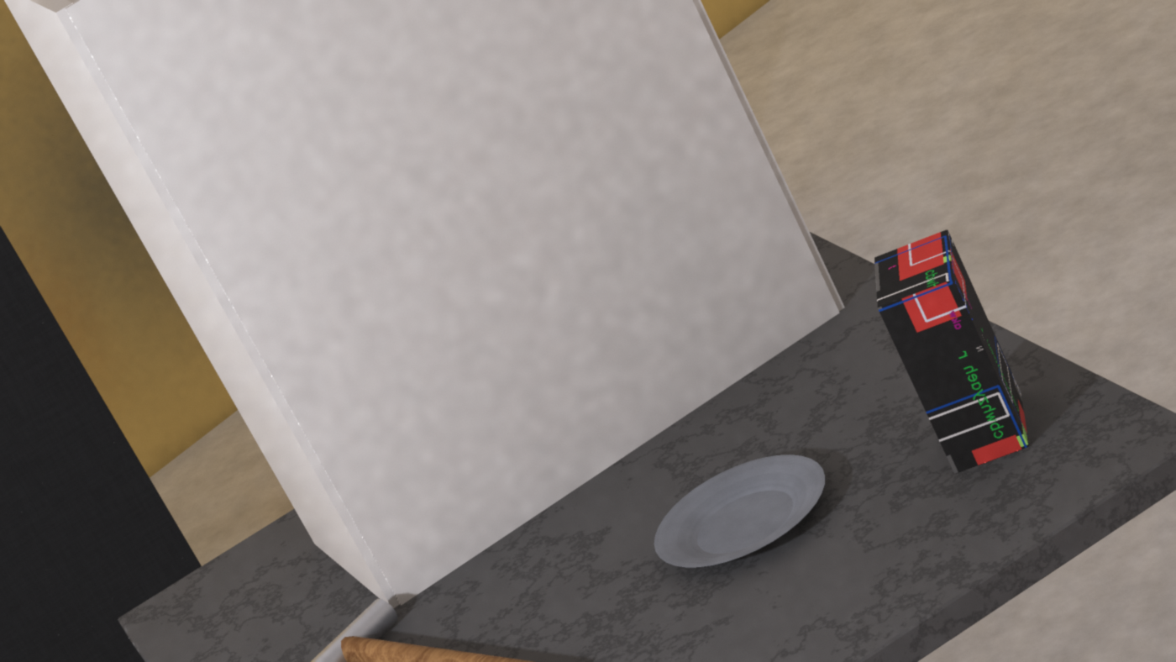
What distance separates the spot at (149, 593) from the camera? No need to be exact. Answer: 424 centimetres.
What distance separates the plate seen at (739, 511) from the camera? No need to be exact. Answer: 265 centimetres.
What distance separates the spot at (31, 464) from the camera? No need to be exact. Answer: 414 centimetres.
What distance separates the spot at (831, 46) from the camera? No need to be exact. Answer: 565 centimetres.
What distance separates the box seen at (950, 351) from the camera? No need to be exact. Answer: 250 centimetres.
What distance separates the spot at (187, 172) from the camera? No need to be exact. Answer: 262 centimetres.
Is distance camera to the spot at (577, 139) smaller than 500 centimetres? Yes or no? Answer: Yes.
